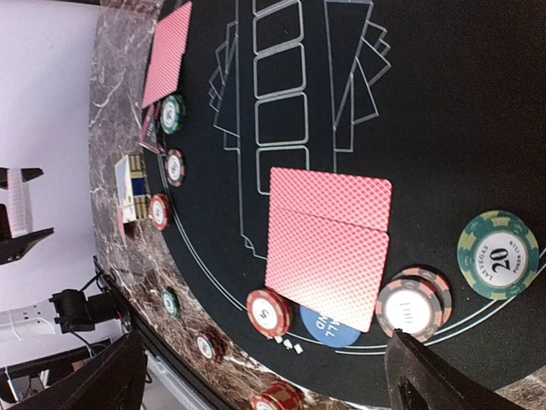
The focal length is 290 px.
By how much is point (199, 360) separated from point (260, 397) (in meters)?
0.147

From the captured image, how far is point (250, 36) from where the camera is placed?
204 mm

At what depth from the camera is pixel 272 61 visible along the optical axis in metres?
0.192

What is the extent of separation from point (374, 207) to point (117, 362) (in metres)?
0.142

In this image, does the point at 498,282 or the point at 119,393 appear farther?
the point at 498,282

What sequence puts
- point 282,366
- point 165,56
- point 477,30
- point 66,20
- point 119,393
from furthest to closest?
point 66,20 → point 165,56 → point 282,366 → point 477,30 → point 119,393

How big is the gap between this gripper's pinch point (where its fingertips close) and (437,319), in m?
0.097

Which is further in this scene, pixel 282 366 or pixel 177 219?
pixel 177 219

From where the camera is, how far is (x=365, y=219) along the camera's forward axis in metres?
0.160

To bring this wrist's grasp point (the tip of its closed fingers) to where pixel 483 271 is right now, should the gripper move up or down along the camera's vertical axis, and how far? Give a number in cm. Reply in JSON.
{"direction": "up", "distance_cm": 2.0}

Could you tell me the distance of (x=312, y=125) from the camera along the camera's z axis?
178 mm

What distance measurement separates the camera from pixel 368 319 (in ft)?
0.529

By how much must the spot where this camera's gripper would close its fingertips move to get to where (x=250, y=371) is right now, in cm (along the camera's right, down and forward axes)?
(-1.5, 11.5, 16.9)

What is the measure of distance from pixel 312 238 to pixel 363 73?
0.106 meters

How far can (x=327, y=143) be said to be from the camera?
0.172 meters

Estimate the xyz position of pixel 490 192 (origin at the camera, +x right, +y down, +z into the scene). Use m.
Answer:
(0.106, -0.006, 0.109)

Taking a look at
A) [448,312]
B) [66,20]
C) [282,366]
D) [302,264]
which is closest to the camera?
[448,312]

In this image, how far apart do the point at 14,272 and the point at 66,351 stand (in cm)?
28.7

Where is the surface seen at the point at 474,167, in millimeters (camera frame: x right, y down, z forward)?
(100, -18, 114)

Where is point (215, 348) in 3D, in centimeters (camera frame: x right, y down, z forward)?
(-5.2, 15.1, 28.1)

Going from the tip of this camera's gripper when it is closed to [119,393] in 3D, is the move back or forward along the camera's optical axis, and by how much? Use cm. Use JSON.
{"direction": "back", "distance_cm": 1.8}

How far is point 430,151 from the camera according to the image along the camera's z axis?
0.129 metres

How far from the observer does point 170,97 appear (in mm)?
278

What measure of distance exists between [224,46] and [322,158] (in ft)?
0.456

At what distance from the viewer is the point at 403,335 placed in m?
0.085

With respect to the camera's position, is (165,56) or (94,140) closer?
(165,56)

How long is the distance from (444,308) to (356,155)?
98 mm
